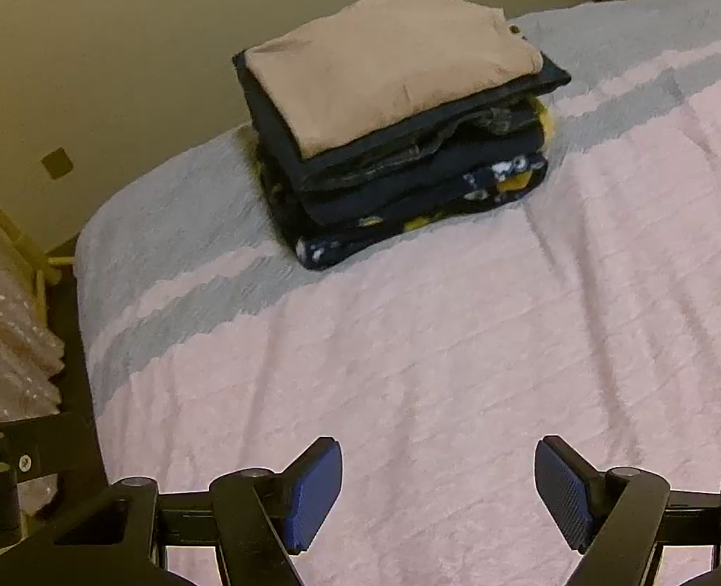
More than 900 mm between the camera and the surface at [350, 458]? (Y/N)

N.

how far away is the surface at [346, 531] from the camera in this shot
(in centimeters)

41.8 cm.

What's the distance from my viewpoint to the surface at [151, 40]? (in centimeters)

133.0 cm.

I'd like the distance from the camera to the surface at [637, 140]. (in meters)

0.606 m.

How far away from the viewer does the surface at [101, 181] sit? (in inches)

63.3 in.

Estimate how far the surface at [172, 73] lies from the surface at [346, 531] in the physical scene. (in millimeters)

1434 mm.

